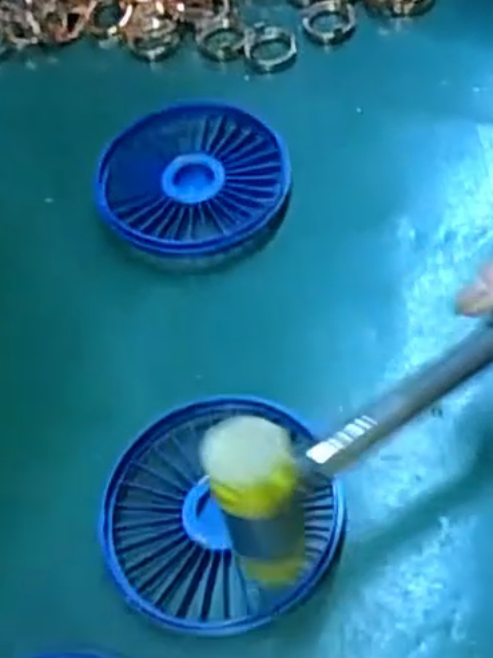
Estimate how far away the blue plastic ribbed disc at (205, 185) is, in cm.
40.5
